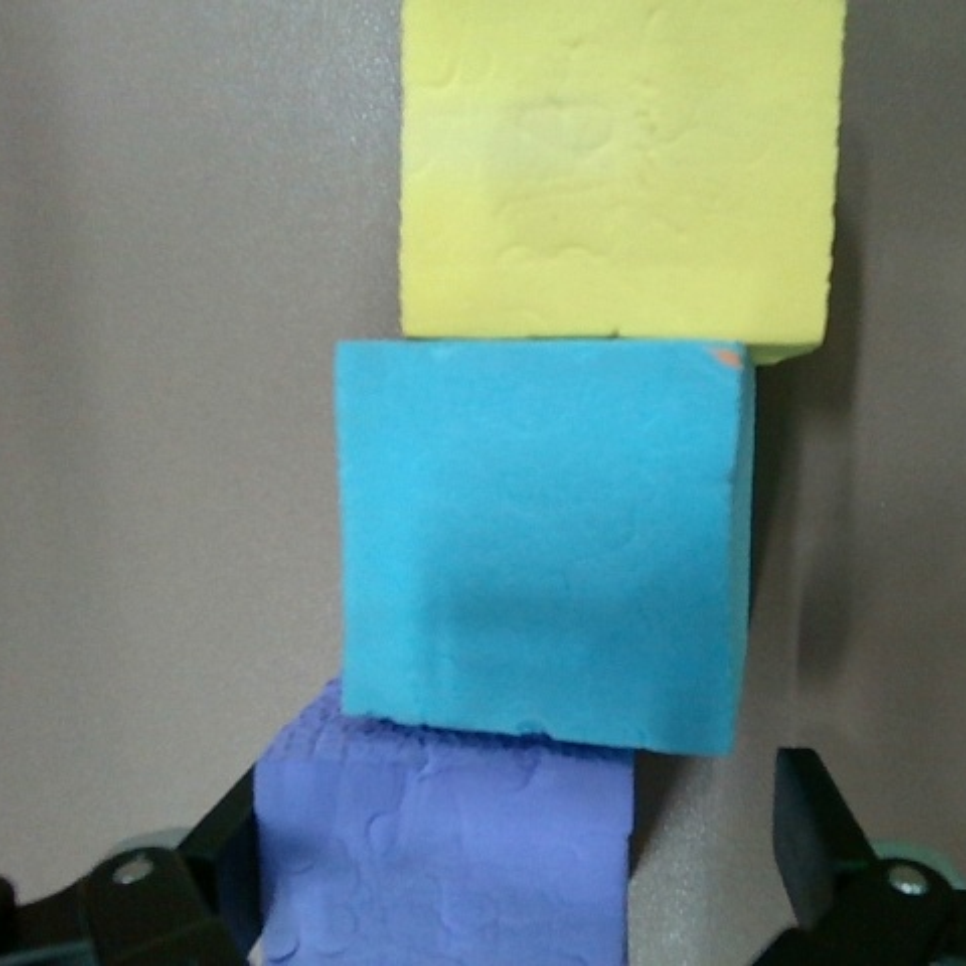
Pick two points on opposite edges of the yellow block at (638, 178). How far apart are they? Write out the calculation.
Physical size ≈ 6.1 cm
Edge pixels: (404, 176), (834, 180)
Size in pixels = √((834 - 404)² + (180 - 176)²) = 430 px
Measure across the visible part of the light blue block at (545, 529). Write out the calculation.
Physical size ≈ 5.7 cm
Edge pixels: (545, 341), (545, 731)
Size in pixels = 731 - 341 = 390 px
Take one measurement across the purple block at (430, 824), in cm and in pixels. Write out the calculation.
Physical size ≈ 5.9 cm
Edge pixels: (260, 824), (630, 824)
Size in pixels = 630 - 260 = 370 px
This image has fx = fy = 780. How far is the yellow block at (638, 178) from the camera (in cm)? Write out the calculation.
Depth = focal length × physical size / size in pixels = 780 × 6.1 / 430 = 11.1 cm
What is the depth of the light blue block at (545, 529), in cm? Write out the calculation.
Depth = focal length × physical size / size in pixels = 780 × 5.7 / 390 = 11.4 cm
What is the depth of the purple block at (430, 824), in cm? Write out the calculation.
Depth = focal length × physical size / size in pixels = 780 × 5.9 / 370 = 12.4 cm
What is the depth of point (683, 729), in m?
0.11
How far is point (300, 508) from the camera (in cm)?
17.8
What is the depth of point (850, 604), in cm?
17.4
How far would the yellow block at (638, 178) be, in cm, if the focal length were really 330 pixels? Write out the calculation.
Depth = focal length × physical size / size in pixels = 330 × 6.1 / 430 = 4.7 cm
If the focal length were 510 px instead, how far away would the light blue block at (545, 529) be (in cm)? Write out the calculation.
Depth = focal length × physical size / size in pixels = 510 × 5.7 / 390 = 7.5 cm
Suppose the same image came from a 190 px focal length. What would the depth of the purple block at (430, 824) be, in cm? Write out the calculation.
Depth = focal length × physical size / size in pixels = 190 × 5.9 / 370 = 3.0 cm
